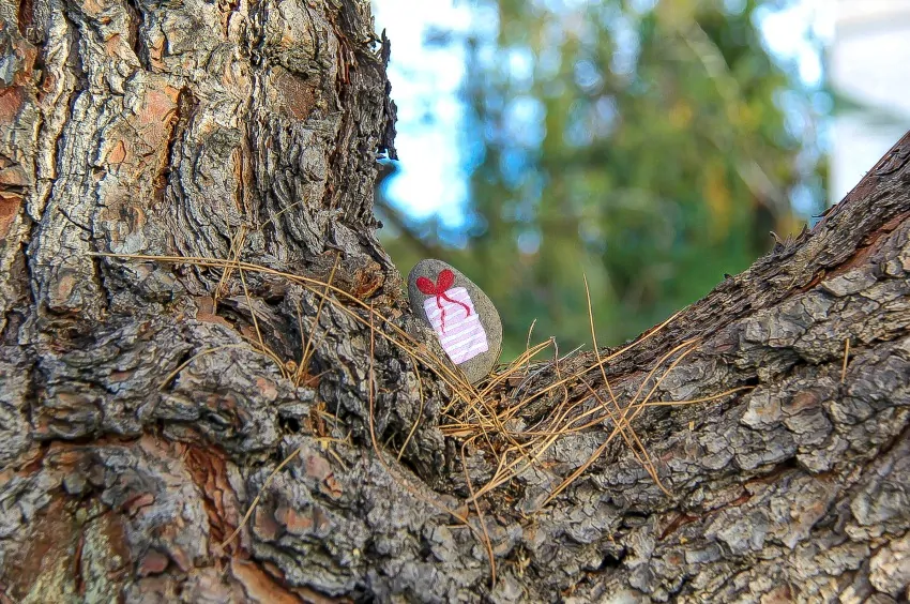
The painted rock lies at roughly 43.4 centimetres from the camera.
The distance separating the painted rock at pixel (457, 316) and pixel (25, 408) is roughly 17.6 centimetres.
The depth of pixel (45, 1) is 37.5 centimetres.
